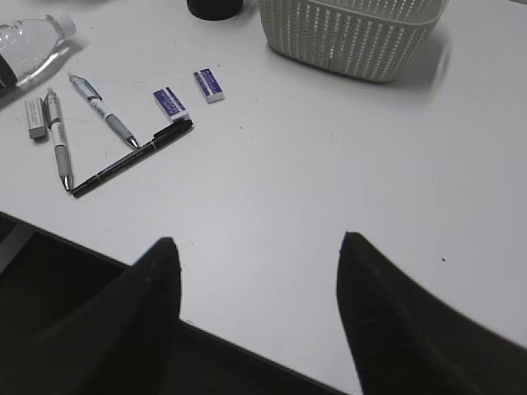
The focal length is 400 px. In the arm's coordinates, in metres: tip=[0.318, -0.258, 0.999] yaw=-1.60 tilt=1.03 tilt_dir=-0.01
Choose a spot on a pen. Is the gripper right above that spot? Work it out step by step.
Pen: pixel (163, 137)
Spot straight below the gripper: (266, 383)
Offset right in the image ≈ -0.102 m
Offset up in the image ≈ 0.230 m
Image right, in the arm's axes = (cos(yaw), sin(yaw)) = (cos(-1.60), sin(-1.60)) = (-0.029, -1.000)
Image up, in the arm's axes = (-sin(yaw), cos(yaw)) = (1.000, -0.029)
Move = offset right × image right + offset up × image up = -0.102 × (-0.029, -1.000) + 0.230 × (1.000, -0.029) = (0.233, 0.095) m
New position = tip + move = (0.318, -0.258) + (0.233, 0.095) = (0.551, -0.163) m
Distance to move = √(0.233² + 0.095²) = 0.252 m
Lined up (within 0.02 m)? 0.252 ≥ 0.02, so no
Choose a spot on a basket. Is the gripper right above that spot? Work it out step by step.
Basket: pixel (359, 39)
Spot straight below the gripper: (266, 383)
Offset right in the image ≈ 0.106 m
Offset up in the image ≈ 0.319 m
Image right, in the arm's axes = (cos(yaw), sin(yaw)) = (cos(-1.60), sin(-1.60)) = (-0.029, -1.000)
Image up, in the arm's axes = (-sin(yaw), cos(yaw)) = (1.000, -0.029)
Move = offset right × image right + offset up × image up = 0.106 × (-0.029, -1.000) + 0.319 × (1.000, -0.029) = (0.316, -0.115) m
New position = tip + move = (0.318, -0.258) + (0.316, -0.115) = (0.634, -0.373) m
Distance to move = √(0.316² + (-0.115)²) = 0.336 m
Lined up (within 0.02 m)? 0.336 ≥ 0.02, so no
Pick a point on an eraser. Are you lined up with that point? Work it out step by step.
Eraser: pixel (207, 84)
Spot straight below the gripper: (266, 383)
Offset right in the image ≈ -0.060 m
Offset up in the image ≈ 0.307 m
Image right, in the arm's axes = (cos(yaw), sin(yaw)) = (cos(-1.60), sin(-1.60)) = (-0.029, -1.000)
Image up, in the arm's axes = (-sin(yaw), cos(yaw)) = (1.000, -0.029)
Move = offset right × image right + offset up × image up = -0.060 × (-0.029, -1.000) + 0.307 × (1.000, -0.029) = (0.309, 0.051) m
New position = tip + move = (0.318, -0.258) + (0.309, 0.051) = (0.627, -0.207) m
Distance to move = √(0.309² + 0.051²) = 0.313 m
Lined up (within 0.02 m)? 0.313 ≥ 0.02, so no
